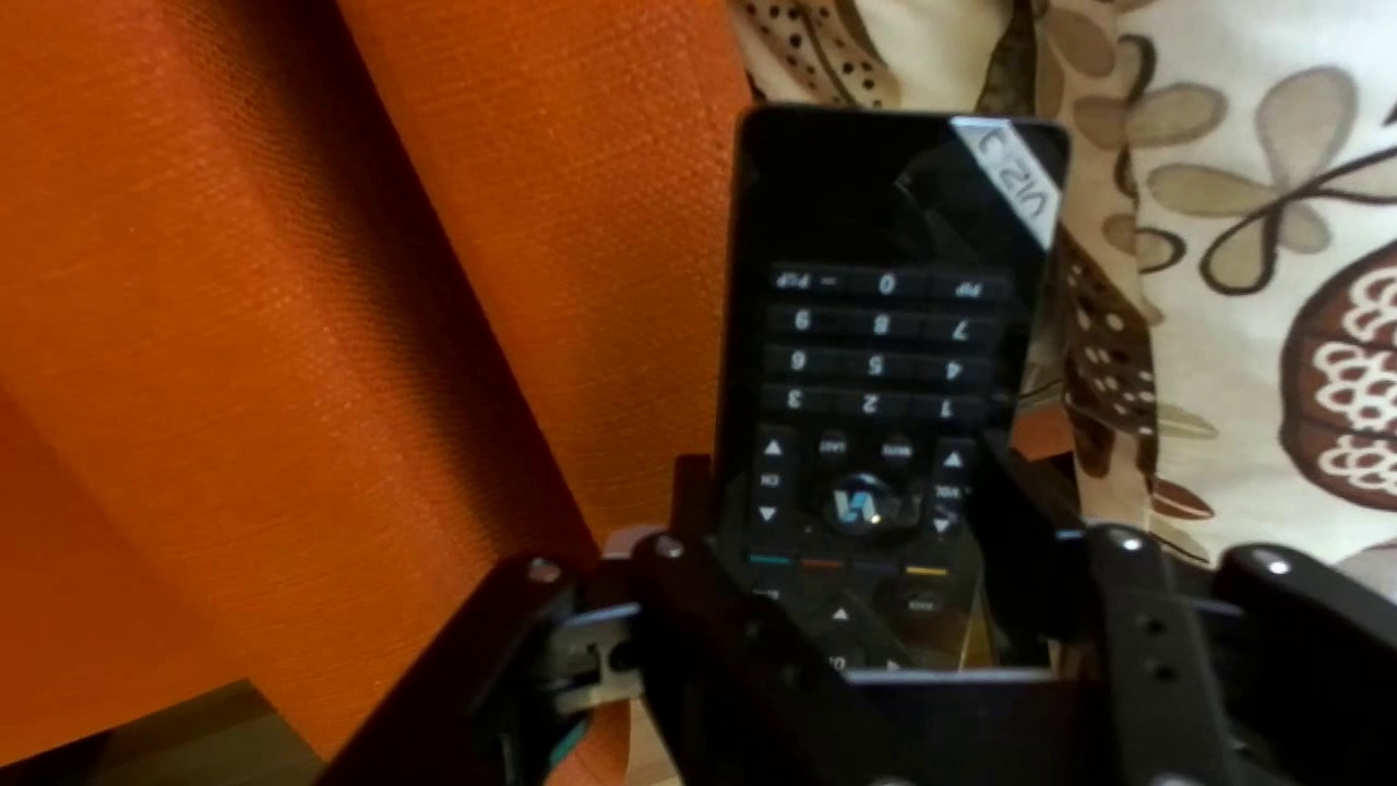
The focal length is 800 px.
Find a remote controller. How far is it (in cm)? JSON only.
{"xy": [895, 205], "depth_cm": 13.7}
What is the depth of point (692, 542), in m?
0.13
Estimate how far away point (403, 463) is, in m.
0.22
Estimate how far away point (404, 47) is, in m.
0.18
